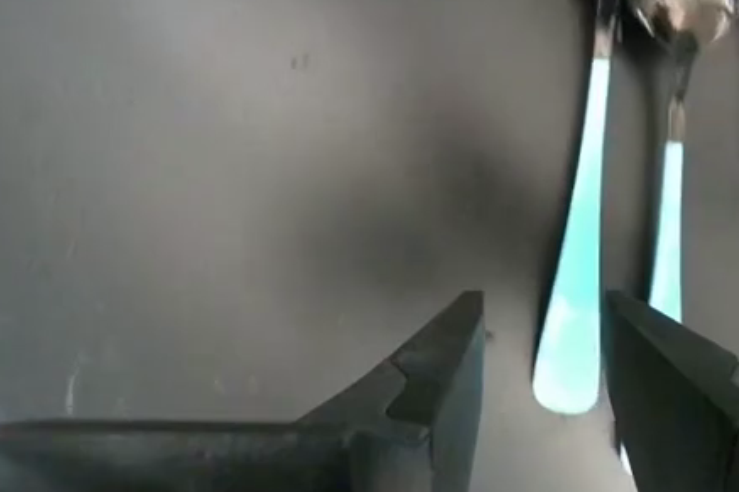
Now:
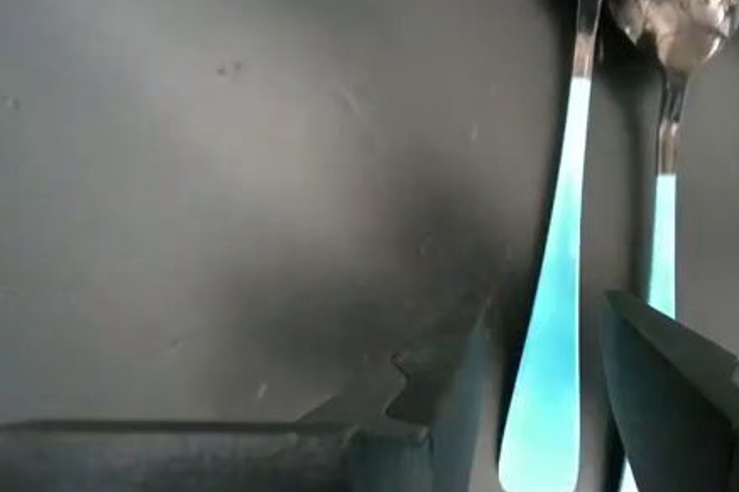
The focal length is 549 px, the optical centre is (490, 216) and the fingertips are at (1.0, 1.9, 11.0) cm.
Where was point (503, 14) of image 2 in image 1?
[533, 3]
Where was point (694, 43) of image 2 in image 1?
[702, 19]
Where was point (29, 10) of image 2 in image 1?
[131, 18]
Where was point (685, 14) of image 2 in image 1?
out of view
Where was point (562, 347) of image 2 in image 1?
[586, 284]
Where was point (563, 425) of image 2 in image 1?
[587, 348]
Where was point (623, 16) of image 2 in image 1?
[638, 1]
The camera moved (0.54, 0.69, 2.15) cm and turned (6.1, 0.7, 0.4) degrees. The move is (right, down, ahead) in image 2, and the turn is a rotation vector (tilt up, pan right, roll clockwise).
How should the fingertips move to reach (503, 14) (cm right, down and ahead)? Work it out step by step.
In image 1: (533, 3)
Lens distortion: small
With the camera's turn undone = (533, 3) rotated by (-6.1, -0.7, -0.4) degrees = (524, 68)
Parallax in y = 68 - 14 = 54 px
Pixels from centre = 68 - 216 = -148 px
Depth = (focal length * move down - pixels from centre * move ahead) / parallax = (549 * 0.69 - (-148) * 2.15) / 54 = (378.81 - (-318.2)) / 54 = 697.01 / 54 = 12.9 cm
Right of the camera = (x - centre x) * depth / focal length = (503 - 490) * 12.9 / 549 = 0.3 cm
Down from the camera = (y - centre y) * depth / focal length = (14 - 216) * 12.9 / 549 = -4.7 cm
Offset = (right, down, depth) - fingertips = (0.3, -4.7, 12.9) - (1.0, 1.9, 11.0) = (-0.7, -6.6, 1.9) cm
Between the fingers? no
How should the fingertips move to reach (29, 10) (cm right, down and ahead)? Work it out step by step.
In image 1: (131, 18)
Lens distortion: small
With the camera's turn undone = (131, 18) rotated by (-6.1, -0.7, -0.4) degrees = (132, 83)
Parallax in x = 132 - 29 = 103 px
Pixels from centre = 132 - 490 = -358 px
Depth = (focal length * move right - pixels from centre * move ahead) / parallax = (549 * 0.54 - (-358) * 2.15) / 103 = (296.46 - (-769.7)) / 103 = 1066.16 / 103 = 10.4 cm
Right of the camera ~ -8.9 cm
Down from the camera ~ -4.0 cm
Offset = (right, down, depth) - fingertips = (-8.9, -4.0, 10.4) - (1.0, 1.9, 11.0) = (-9.9, -5.9, -0.6) cm
Between the fingers? no
